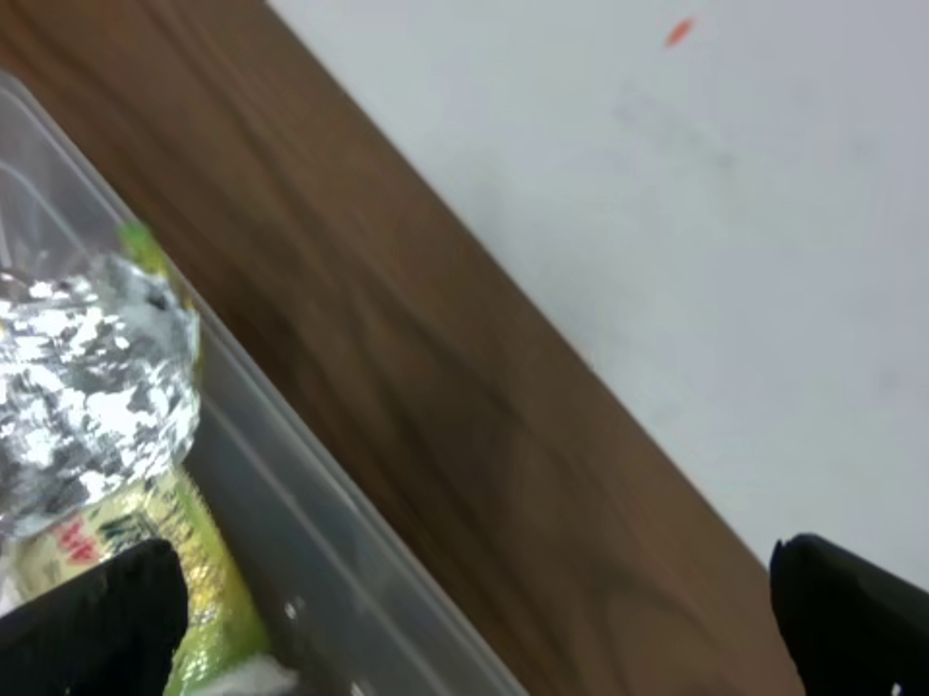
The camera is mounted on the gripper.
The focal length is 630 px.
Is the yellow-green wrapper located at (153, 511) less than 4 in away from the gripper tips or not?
no
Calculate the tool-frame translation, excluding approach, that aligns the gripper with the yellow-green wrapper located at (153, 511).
left: 3.8 in / down: 2.1 in
